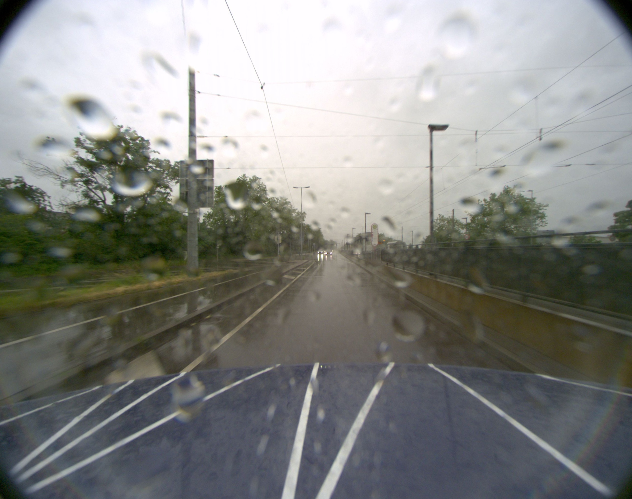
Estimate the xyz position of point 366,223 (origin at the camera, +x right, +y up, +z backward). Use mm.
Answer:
(4762, 2782, -21566)

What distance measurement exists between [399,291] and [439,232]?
2299 inches

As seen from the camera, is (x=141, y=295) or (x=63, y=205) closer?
(x=141, y=295)

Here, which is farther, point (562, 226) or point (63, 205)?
point (562, 226)

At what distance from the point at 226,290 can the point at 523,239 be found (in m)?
48.7

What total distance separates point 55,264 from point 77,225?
10.6 metres

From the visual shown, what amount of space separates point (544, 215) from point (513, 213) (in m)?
4.78

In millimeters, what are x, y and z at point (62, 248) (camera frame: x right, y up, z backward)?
(-18999, 239, -16538)

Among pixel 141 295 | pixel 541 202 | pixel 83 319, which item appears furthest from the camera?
pixel 541 202

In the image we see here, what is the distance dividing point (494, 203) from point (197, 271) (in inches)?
1826

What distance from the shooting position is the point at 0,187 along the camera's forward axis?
1979 cm

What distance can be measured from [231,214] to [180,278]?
28433mm

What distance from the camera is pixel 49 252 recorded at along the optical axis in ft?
51.9

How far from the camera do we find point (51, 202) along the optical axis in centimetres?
2082

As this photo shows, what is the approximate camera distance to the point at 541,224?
34.1m

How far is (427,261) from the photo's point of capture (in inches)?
258

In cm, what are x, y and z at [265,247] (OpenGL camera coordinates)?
(-1196, 101, -5175)

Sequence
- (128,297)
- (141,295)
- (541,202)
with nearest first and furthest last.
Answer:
(128,297) → (141,295) → (541,202)

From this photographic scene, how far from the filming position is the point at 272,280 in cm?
1200

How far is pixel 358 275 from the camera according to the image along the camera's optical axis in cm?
1306

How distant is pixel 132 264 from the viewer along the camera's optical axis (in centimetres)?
1944

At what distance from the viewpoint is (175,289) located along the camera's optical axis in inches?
372
